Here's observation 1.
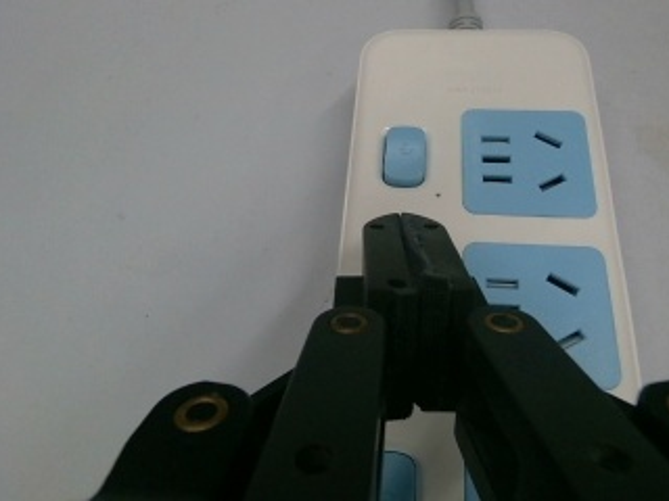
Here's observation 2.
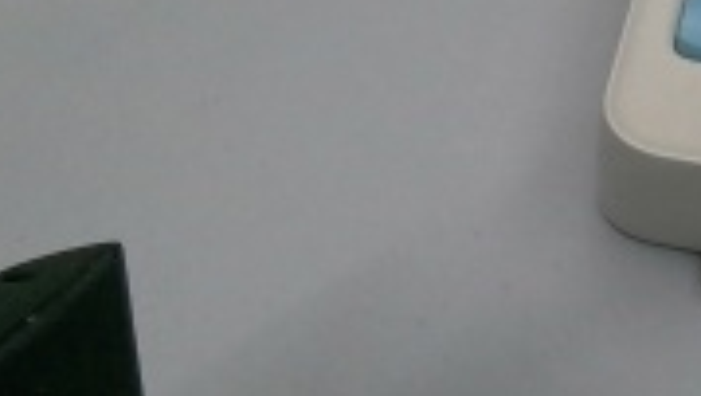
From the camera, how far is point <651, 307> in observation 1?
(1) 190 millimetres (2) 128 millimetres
2
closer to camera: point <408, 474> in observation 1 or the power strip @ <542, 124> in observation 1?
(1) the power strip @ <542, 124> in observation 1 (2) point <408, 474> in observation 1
2
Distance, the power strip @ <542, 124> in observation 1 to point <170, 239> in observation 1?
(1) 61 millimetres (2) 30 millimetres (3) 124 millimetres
3
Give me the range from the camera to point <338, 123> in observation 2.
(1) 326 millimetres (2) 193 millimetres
2
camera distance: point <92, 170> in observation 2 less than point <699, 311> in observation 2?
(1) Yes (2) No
2
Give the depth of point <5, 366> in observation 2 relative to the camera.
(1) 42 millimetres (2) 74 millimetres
2
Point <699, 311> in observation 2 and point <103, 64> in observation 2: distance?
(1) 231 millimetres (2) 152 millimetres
2
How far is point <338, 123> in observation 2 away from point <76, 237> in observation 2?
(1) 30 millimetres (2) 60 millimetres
2
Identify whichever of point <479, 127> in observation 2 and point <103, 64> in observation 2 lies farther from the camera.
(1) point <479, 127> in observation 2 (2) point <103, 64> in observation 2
2
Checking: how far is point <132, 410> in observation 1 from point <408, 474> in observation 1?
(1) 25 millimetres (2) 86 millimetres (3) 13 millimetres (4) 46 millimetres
2
